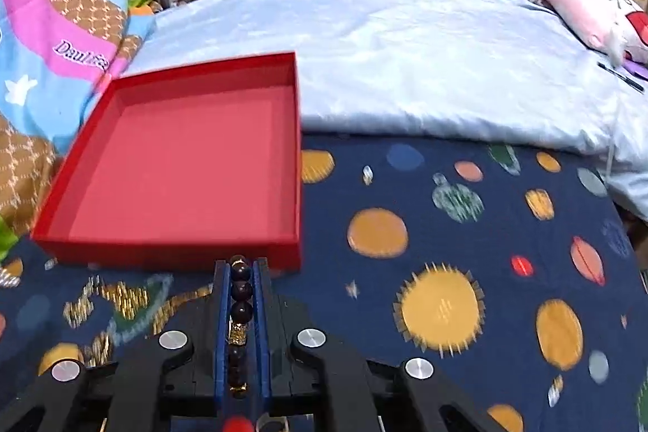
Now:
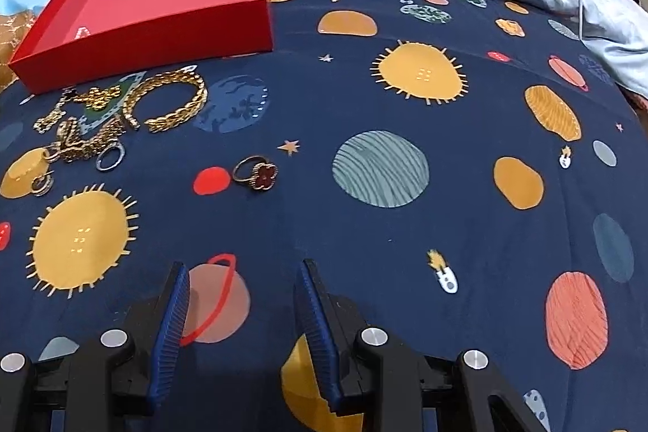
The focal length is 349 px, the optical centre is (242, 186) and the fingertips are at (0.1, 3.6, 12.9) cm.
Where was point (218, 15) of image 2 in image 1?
[248, 244]
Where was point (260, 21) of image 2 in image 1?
[290, 254]
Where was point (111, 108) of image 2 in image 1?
[140, 320]
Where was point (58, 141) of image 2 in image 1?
[91, 352]
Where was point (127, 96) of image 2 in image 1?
[156, 313]
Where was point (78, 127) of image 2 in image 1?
[110, 343]
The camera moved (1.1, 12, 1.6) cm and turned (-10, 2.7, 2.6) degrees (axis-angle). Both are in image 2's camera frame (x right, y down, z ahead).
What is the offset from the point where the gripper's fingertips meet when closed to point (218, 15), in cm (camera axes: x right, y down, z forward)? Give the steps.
Same point in image 1: (248, 244)
Lens distortion: too large to triangulate
Depth ≈ 22.3 cm
Right of the camera ≈ -1.6 cm
Down from the camera ≈ -12.0 cm
From the fingertips = (right, down, depth) − fingertips = (-1.6, -12.0, 22.3) − (0.1, 3.6, 12.9) = (-1.7, -15.6, 9.4) cm
If I closed now, would that point be between the fingertips? no
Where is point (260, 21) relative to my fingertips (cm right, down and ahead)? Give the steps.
Same point in image 1: (290, 254)
Lens distortion: too large to triangulate
Depth ≈ 22.8 cm
Right of the camera ≈ 1.3 cm
Down from the camera ≈ -11.7 cm
From the fingertips = (right, down, depth) − fingertips = (1.3, -11.7, 22.8) − (0.1, 3.6, 12.9) = (1.2, -15.3, 9.9) cm
If I closed now, would that point be between the fingertips? no
